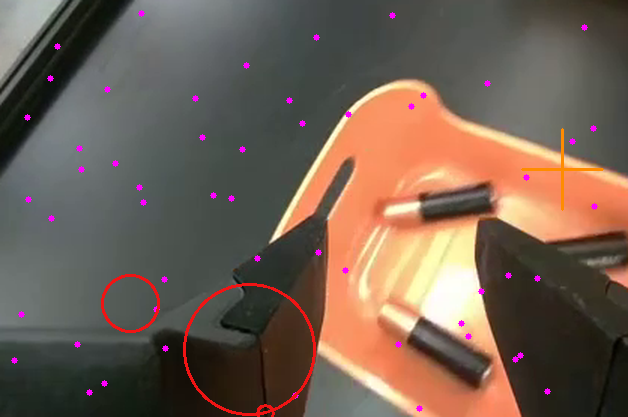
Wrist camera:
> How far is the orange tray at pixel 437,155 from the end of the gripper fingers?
4.5 inches away.
